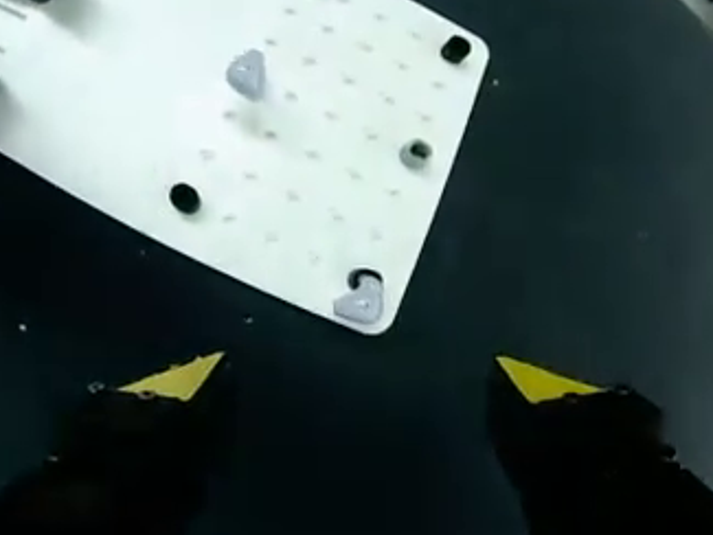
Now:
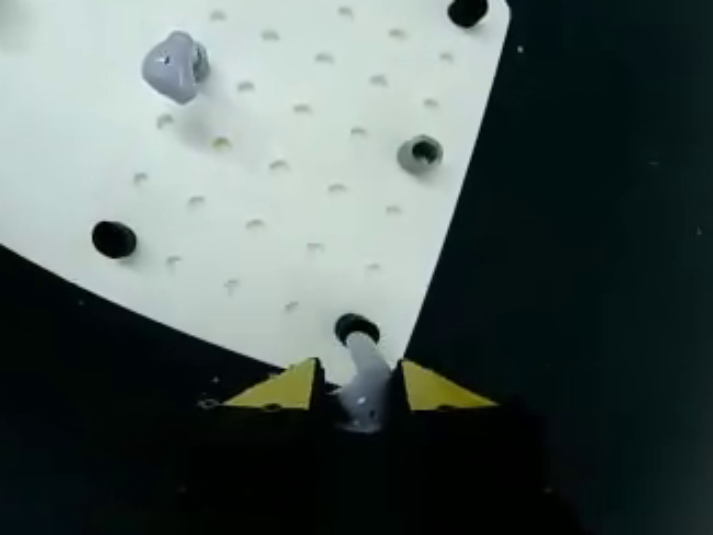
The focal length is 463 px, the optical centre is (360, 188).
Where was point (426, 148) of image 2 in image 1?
[420, 148]
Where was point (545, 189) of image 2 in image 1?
[511, 190]
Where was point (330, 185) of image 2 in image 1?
[348, 172]
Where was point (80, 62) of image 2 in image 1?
[162, 65]
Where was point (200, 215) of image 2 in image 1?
[251, 187]
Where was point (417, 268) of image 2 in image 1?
[411, 238]
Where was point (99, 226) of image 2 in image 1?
[176, 187]
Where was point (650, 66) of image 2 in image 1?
[605, 100]
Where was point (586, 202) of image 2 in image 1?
[545, 203]
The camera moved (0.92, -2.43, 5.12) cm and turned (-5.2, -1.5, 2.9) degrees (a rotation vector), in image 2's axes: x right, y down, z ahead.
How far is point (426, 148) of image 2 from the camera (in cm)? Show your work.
Same point in image 1: (420, 148)
Lens distortion: small
Without the rotation = (420, 148) rotated by (5.2, 1.5, -2.9) degrees = (430, 102)
Shift in y = 102 - 148 = -46 px
Pixels from centre = 102 - 188 = -86 px
Depth = (focal length * move down - pixels from centre * move ahead) / shift = (463 * (-2.43) - (-86) * 5.12) / (-46) = (-1125.09 - (-440.32)) / (-46) = -684.77 / (-46) = 14.9 cm
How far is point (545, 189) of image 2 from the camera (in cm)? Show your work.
Same point in image 1: (511, 190)
Lens distortion: too large to triangulate
Estimated depth: about 17.5 cm
